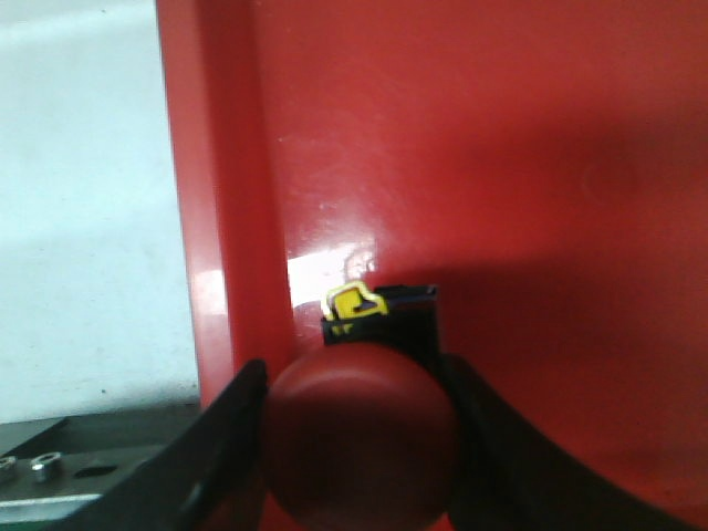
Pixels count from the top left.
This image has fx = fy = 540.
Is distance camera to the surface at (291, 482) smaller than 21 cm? Yes.
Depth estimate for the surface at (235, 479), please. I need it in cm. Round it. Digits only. 8
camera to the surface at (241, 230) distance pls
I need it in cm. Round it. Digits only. 18
